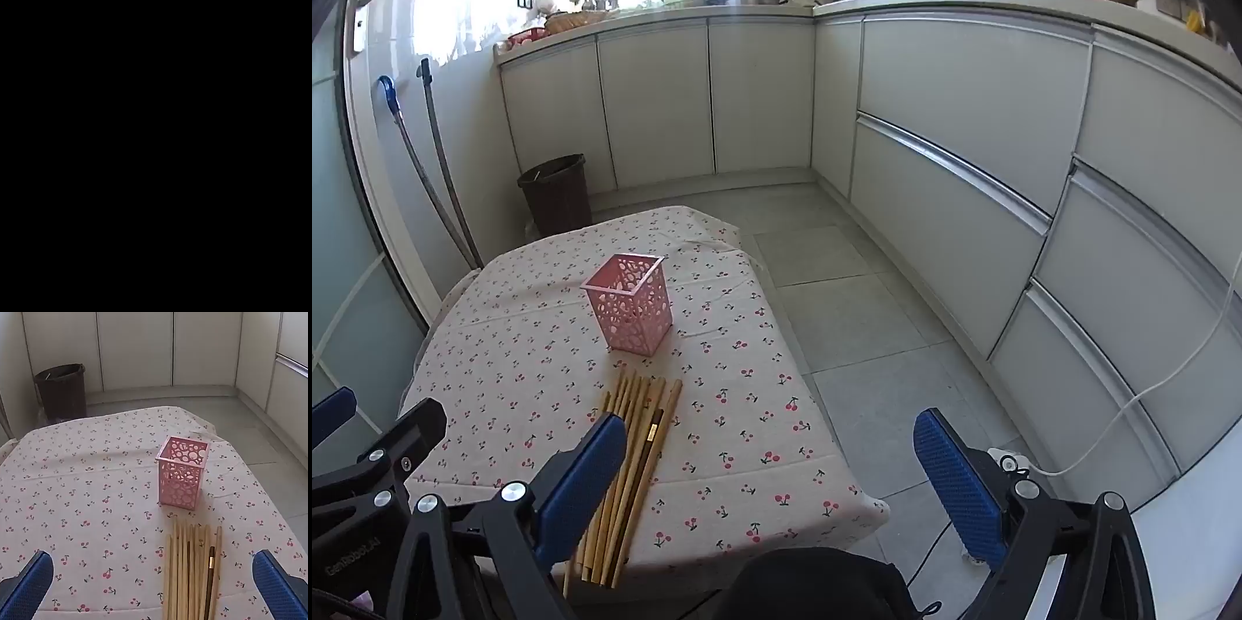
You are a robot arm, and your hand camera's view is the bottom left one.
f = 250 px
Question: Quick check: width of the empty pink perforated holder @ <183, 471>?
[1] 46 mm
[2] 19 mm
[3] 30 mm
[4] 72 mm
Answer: [4] 72 mm

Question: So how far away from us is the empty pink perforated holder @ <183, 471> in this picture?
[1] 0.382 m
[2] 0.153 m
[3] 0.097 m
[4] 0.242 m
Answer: [1] 0.382 m

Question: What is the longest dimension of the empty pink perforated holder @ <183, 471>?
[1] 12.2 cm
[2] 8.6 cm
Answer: [1] 12.2 cm

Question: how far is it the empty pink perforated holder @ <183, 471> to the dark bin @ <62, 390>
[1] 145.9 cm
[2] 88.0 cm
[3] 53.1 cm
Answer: [2] 88.0 cm

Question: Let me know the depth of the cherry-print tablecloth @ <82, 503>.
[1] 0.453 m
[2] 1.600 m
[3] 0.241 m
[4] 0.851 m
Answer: [1] 0.453 m

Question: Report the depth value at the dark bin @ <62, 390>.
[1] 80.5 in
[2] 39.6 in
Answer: [2] 39.6 in

